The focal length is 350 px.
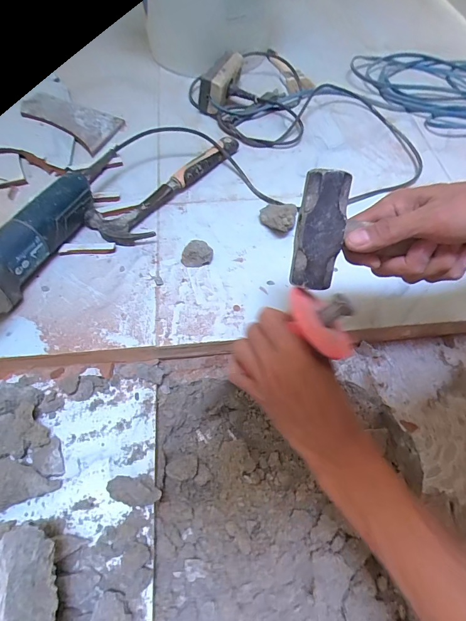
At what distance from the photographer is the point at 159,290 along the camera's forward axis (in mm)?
473

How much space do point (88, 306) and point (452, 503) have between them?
0.486 m

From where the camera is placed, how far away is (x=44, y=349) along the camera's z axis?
42.3cm

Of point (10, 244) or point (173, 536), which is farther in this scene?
point (10, 244)

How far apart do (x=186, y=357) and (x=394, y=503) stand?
0.934 feet

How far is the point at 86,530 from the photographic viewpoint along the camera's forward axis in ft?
1.174

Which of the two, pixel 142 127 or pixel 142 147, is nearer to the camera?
pixel 142 147

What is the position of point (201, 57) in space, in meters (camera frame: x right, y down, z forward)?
(-0.060, -0.493, 0.683)

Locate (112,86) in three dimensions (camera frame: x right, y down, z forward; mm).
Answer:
(-230, -428, 671)

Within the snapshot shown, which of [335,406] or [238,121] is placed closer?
[335,406]

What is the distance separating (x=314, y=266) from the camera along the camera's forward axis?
0.309m

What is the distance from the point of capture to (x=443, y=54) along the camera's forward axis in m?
1.207

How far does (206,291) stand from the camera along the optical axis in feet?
1.557

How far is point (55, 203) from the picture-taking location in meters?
0.467

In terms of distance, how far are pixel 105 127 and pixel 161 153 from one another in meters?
0.128

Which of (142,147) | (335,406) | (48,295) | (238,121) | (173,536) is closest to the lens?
(335,406)

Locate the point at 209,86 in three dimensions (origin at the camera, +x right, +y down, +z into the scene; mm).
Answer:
(-42, -397, 623)

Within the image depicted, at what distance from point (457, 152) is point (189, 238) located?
534mm

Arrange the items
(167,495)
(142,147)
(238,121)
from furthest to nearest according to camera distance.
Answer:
1. (238,121)
2. (142,147)
3. (167,495)

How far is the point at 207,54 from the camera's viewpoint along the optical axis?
2.266 feet

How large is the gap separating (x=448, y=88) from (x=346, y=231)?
694 mm

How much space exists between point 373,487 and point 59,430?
0.337m

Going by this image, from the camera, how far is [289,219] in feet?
1.646
